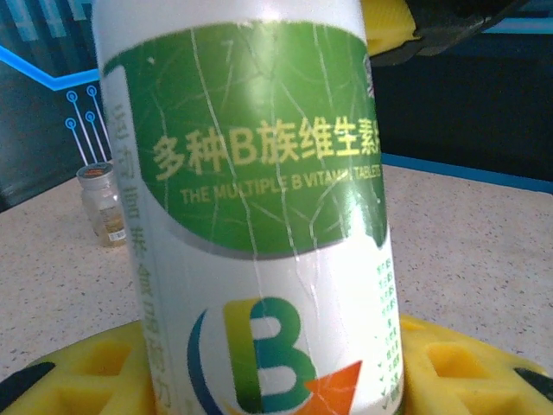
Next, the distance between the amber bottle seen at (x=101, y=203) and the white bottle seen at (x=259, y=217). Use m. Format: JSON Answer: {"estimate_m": 0.389}
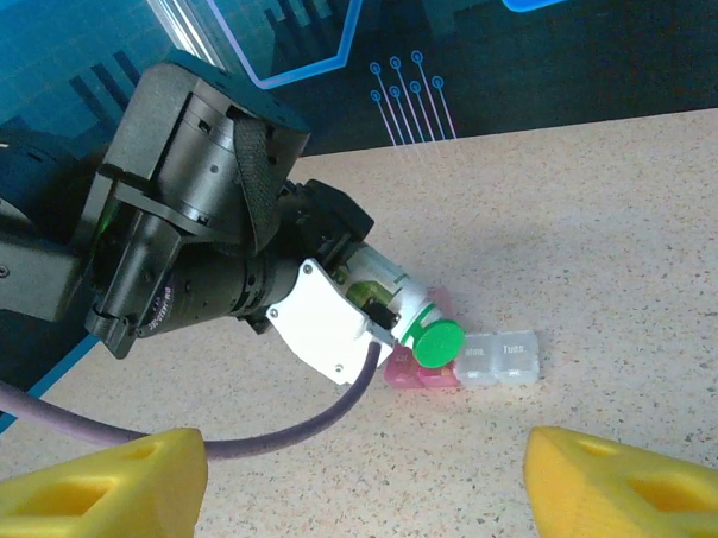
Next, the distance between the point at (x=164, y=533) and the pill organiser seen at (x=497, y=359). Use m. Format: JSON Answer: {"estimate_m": 0.291}
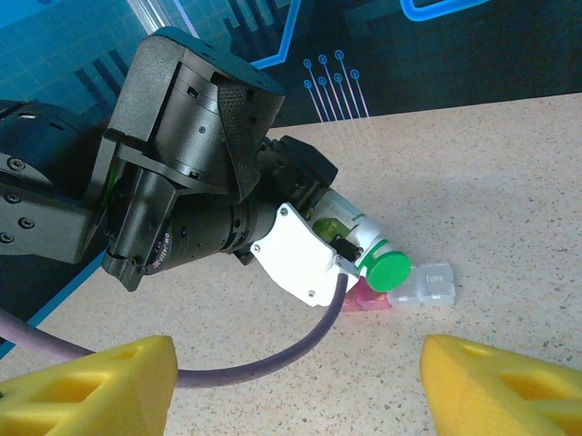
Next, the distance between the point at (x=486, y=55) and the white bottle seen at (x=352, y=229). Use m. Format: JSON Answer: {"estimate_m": 0.392}
